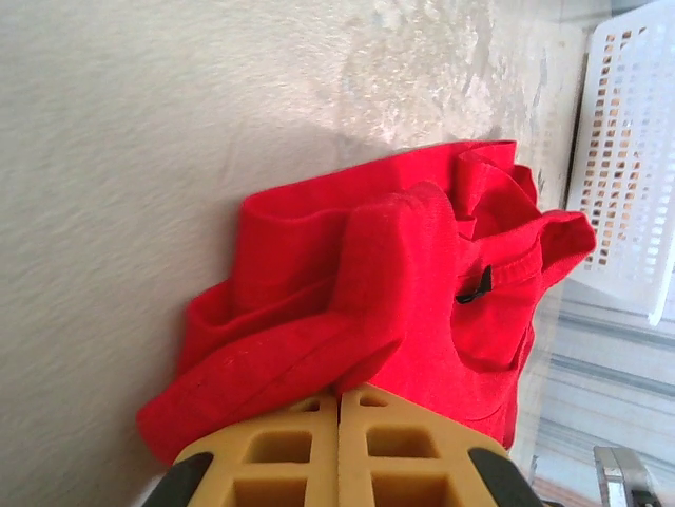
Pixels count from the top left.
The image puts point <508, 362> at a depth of nineteen centimetres.
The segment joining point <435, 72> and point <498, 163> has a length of eight centimetres.
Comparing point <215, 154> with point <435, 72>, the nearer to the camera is point <215, 154>.
